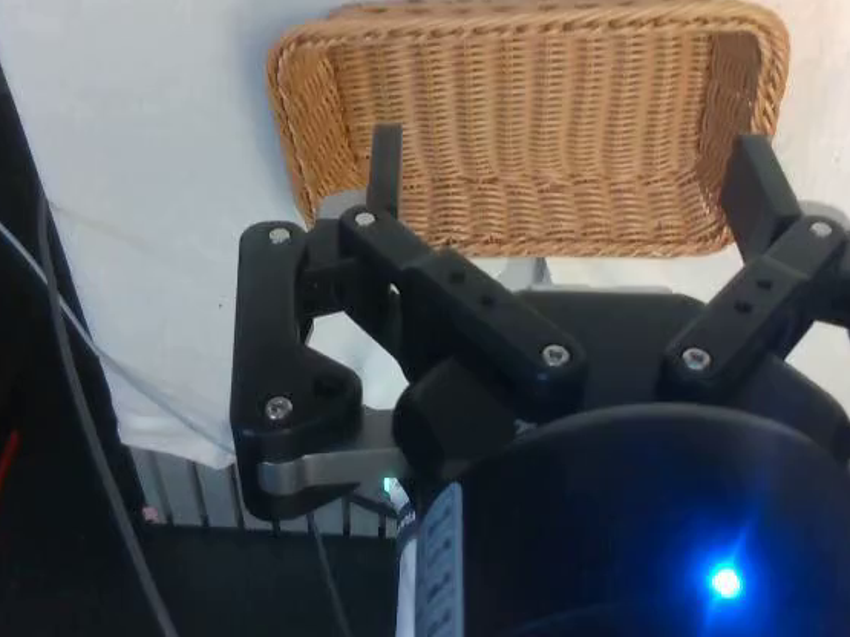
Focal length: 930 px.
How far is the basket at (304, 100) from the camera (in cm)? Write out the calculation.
Actual size ≈ 29.6 cm
Edges: (276, 123), (775, 123)
Apparent size = 775 - 276 = 499 px
Depth = focal length × actual size / apparent size = 930 × 29.6 / 499 = 55.2 cm
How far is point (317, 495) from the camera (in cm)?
14.8
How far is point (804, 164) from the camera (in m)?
0.645
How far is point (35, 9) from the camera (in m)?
0.594
